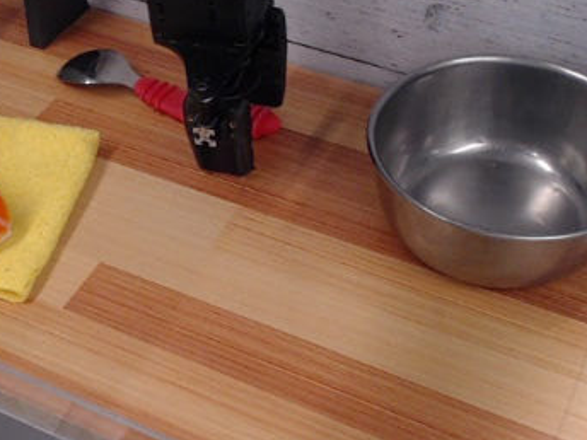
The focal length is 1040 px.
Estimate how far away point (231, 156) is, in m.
0.495
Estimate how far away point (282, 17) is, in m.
0.509
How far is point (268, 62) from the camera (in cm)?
52.2
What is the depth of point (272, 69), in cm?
52.5
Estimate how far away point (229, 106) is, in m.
0.464
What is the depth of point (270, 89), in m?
0.535
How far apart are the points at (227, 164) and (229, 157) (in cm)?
0.5
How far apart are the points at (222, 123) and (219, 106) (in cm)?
1.0
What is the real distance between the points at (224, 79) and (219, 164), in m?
0.059
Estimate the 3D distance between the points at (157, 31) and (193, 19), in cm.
2.0
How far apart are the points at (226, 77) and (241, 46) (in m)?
0.020
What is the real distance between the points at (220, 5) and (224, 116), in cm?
4.9
